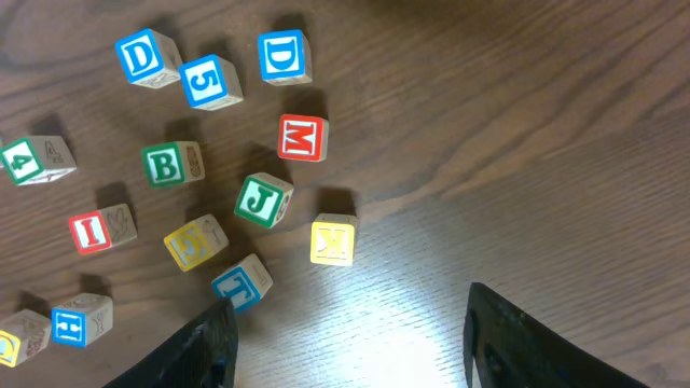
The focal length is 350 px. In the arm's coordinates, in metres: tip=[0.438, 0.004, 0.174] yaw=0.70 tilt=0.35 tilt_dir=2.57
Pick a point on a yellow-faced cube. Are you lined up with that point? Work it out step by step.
Yellow-faced cube: pixel (334, 226)
Where the gripper would land: (367, 215)
Gap right in the picture ~ -0.022 m
Gap up in the picture ~ -0.003 m
Picture right, in the arm's axes = (cos(yaw), sin(yaw)) = (cos(0.70), sin(0.70)) = (0.765, 0.644)
Picture up, in the arm's axes = (-sin(yaw), cos(yaw)) = (-0.644, 0.765)
Move = gap right * picture right + gap up * picture up = -0.022 * (0.765, 0.644) + (-0.003) * (-0.644, 0.765) = (-0.015, -0.016) m
Goal = tip + move = (0.438, 0.004) + (-0.015, -0.016) = (0.423, -0.012) m
Distance to move = sqrt((-0.015)**2 + (-0.016)**2) = 0.022 m
Lined up (within 0.02 m)? 0.022 >= 0.02, so no
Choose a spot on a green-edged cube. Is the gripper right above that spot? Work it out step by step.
Green-edged cube: pixel (174, 163)
Where the gripper would land: (367, 215)
Gap right in the picture ~ -0.140 m
Gap up in the picture ~ 0.041 m
Picture right, in the arm's axes = (cos(yaw), sin(yaw)) = (cos(0.70), sin(0.70)) = (0.765, 0.644)
Picture up, in the arm's axes = (-sin(yaw), cos(yaw)) = (-0.644, 0.765)
Move = gap right * picture right + gap up * picture up = -0.140 * (0.765, 0.644) + 0.041 * (-0.644, 0.765) = (-0.134, -0.059) m
Goal = tip + move = (0.438, 0.004) + (-0.134, -0.059) = (0.304, -0.055) m
Distance to move = sqrt((-0.134)**2 + (-0.059)**2) = 0.146 m
Lined up (within 0.02 m)? 0.146 >= 0.02, so no
